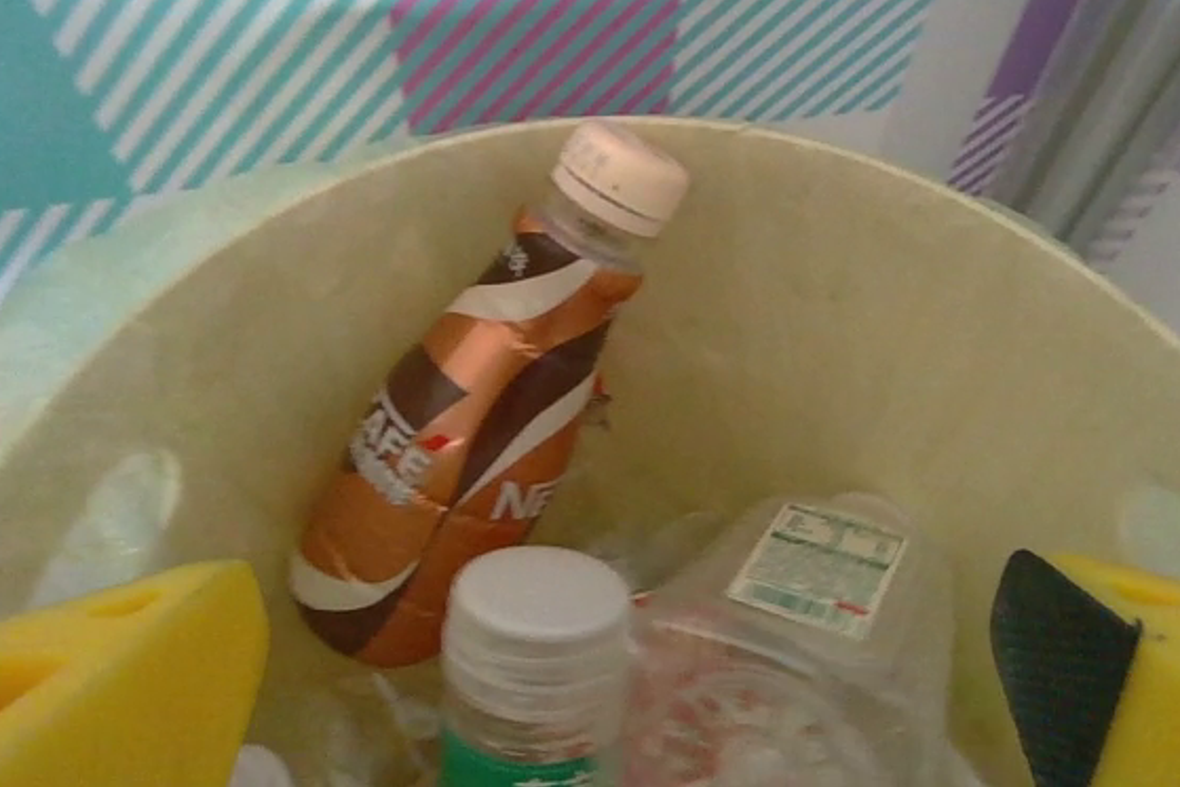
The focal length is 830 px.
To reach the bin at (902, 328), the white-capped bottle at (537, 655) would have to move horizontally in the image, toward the right.
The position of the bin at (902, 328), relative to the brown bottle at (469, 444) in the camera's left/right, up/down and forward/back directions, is 12 centimetres right, 3 centimetres up and 3 centimetres forward.
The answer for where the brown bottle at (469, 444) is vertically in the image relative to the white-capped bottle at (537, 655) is up.
